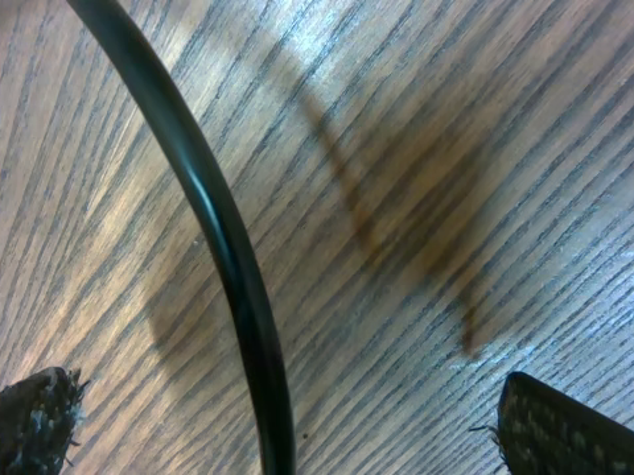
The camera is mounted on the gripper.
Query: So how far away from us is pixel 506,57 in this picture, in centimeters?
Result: Approximately 9.2 centimeters
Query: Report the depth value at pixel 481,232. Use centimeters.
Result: Approximately 10.4 centimeters
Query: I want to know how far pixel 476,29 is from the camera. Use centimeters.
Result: Approximately 9.1 centimeters
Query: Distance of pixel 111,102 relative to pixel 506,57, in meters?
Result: Approximately 0.095 meters
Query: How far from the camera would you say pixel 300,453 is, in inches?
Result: Approximately 5.2 inches
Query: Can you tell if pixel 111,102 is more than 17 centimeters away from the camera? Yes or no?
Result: No
